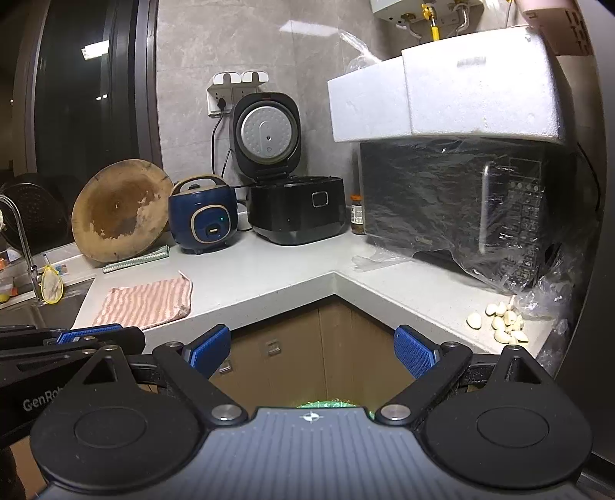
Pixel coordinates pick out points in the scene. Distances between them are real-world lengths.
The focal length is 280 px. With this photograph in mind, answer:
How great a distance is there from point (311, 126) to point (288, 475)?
1.148 meters

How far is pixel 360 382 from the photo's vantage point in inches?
25.44

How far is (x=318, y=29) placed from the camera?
82.8 cm

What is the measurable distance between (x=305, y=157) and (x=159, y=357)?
1.136 meters

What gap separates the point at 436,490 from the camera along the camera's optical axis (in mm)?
32

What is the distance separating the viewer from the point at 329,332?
658 mm

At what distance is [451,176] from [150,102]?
1.022m

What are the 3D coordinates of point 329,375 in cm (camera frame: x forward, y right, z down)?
(70.0, 4.6, 30.1)

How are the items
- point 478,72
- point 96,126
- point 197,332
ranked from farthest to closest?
point 96,126 → point 197,332 → point 478,72

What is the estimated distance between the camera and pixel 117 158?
853 mm

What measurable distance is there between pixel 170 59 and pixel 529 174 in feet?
3.757

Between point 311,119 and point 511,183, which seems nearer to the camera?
point 511,183

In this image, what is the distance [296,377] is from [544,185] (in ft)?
2.165

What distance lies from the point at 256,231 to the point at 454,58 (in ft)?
2.441

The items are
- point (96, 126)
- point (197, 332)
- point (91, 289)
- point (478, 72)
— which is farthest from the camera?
point (96, 126)

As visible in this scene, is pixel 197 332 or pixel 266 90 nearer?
pixel 197 332

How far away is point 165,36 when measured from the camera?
73.4 centimetres

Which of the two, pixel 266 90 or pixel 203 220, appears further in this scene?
pixel 266 90

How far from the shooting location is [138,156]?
2.948 feet

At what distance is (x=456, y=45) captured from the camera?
320mm

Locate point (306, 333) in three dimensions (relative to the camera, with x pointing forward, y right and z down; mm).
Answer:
(638, -10, 168)

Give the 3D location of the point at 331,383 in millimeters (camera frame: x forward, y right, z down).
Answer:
(708, 54, 327)

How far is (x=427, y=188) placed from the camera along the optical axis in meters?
0.524
